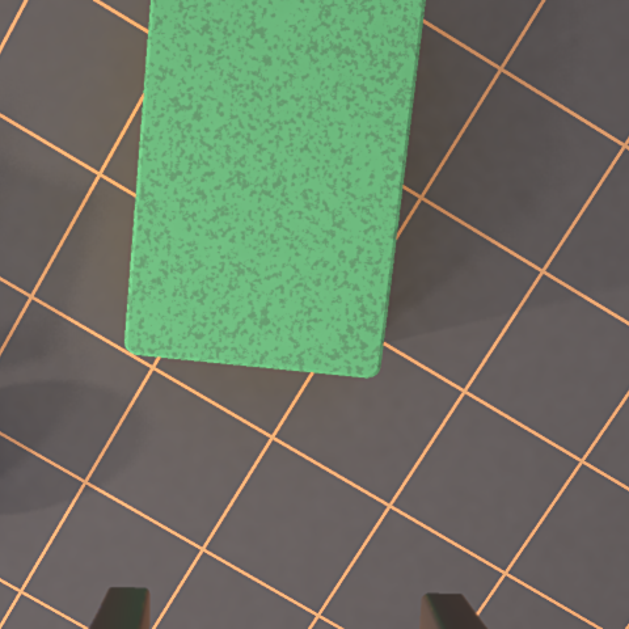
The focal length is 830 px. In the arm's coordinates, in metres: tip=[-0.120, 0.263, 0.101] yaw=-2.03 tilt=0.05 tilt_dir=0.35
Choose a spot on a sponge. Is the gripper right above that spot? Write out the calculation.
Sponge: at (271, 181)
Where the gripper would land: (275, 415)
Error right in the image ≈ -0.004 m
Error up in the image ≈ 0.073 m
Image right, in the arm's axes = (cos(yaw), sin(yaw)) = (cos(-2.03), sin(-2.03)) = (-0.443, -0.896)
Image up, in the arm's axes = (-sin(yaw), cos(yaw)) = (0.896, -0.443)
Move = error right × image right + error up × image up = -0.004 × (-0.443, -0.896) + 0.073 × (0.896, -0.443) = (0.067, -0.029) m
New position = tip + move = (-0.120, 0.263) + (0.067, -0.029) = (-0.053, 0.234) m
Distance to move = √(0.067² + (-0.029)²) = 0.073 m
Lined up (within 0.02 m)? 0.073 ≥ 0.02, so no
